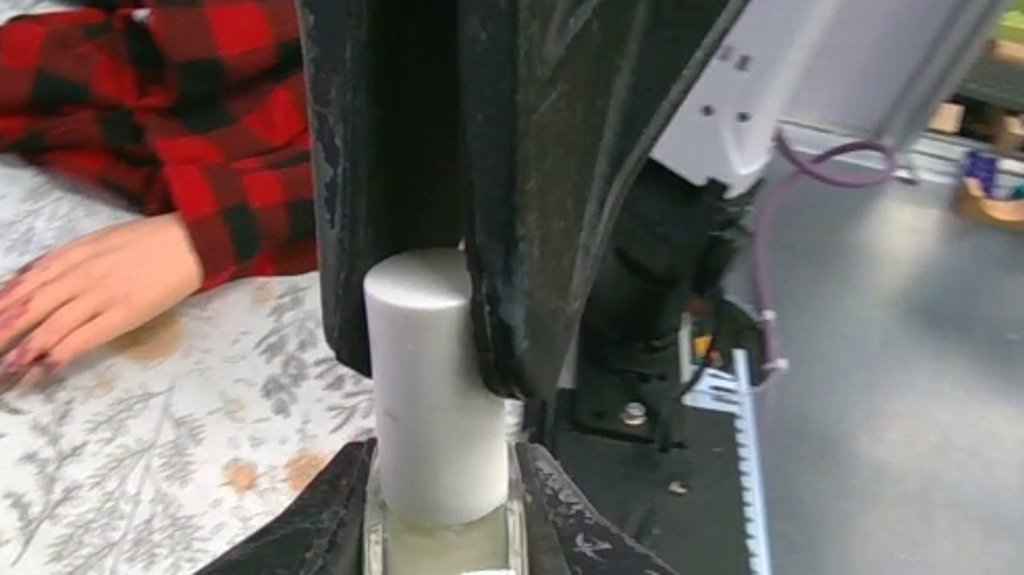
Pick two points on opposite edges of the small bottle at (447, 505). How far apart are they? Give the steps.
True span ≈ 2.0 cm
Edge pixels: (366, 505), (520, 505)
Apparent span = 520 - 366 = 154 px
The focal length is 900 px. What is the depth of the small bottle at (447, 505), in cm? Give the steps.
Distance from the camera = focal length · true span / apparent span = 900 · 2.0 / 154 = 11.7 cm
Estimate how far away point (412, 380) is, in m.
0.100
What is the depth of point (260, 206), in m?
0.556
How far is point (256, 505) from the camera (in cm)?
48.2
